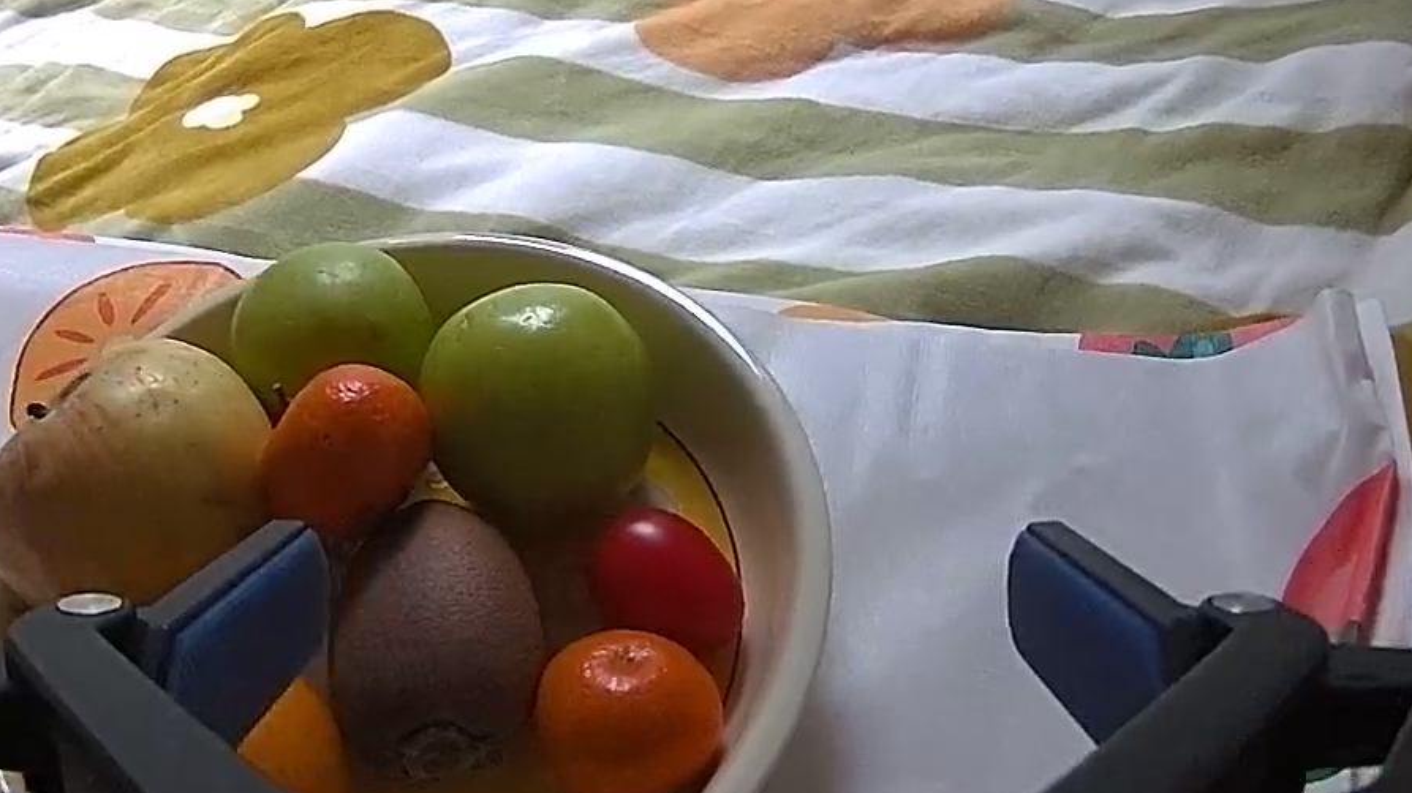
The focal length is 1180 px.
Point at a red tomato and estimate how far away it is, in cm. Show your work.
Location: (668, 572)
Opposite edges: (590, 549), (742, 607)
Size in pixels = sqrt((742 - 590)**2 + (607 - 549)**2) = 163 px
Real size ~ 3.4 cm
Distance from the camera = focal length * real size / size in pixels = 1180 * 3.4 / 163 = 24.6 cm
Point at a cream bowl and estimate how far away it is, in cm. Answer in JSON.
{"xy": [794, 458], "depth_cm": 24.9}
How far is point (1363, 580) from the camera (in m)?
0.21
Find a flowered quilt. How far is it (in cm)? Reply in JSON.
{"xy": [723, 0], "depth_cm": 78.0}
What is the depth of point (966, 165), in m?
0.64
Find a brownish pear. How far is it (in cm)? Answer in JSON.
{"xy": [122, 466], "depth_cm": 21.9}
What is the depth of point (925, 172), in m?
0.64
